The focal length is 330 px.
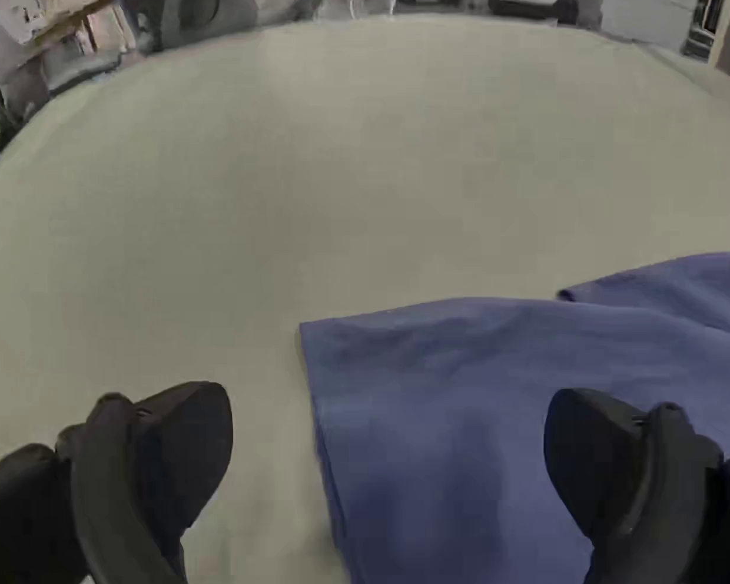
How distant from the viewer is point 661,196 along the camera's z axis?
19.6 centimetres

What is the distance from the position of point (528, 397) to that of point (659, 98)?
0.50 meters

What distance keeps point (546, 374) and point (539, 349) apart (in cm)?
1.3

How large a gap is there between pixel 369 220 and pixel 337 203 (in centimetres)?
2.8

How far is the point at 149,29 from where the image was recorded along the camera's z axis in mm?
510

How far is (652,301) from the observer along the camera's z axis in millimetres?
153

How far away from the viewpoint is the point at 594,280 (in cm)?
16.5

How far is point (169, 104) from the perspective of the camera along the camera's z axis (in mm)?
355

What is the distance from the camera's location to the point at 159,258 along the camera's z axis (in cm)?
20.3

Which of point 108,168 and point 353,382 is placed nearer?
point 353,382

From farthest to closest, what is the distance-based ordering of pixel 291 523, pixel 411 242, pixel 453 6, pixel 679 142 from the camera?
1. pixel 453 6
2. pixel 679 142
3. pixel 411 242
4. pixel 291 523

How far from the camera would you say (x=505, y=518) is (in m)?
0.11

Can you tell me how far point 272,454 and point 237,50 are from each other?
615mm

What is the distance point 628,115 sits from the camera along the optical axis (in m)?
0.27

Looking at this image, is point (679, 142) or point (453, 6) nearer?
point (679, 142)

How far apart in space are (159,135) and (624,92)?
1.948ft

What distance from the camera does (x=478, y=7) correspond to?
86.97 inches

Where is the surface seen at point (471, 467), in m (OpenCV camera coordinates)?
(0.042, 0.074, 0.123)

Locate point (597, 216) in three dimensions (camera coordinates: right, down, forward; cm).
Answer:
(16.1, -4.7, 19.1)

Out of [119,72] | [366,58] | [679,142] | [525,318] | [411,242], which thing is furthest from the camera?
[119,72]

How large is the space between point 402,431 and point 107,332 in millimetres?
184

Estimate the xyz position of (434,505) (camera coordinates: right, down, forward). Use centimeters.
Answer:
(2.5, 8.6, 11.6)

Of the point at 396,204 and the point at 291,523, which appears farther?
the point at 396,204
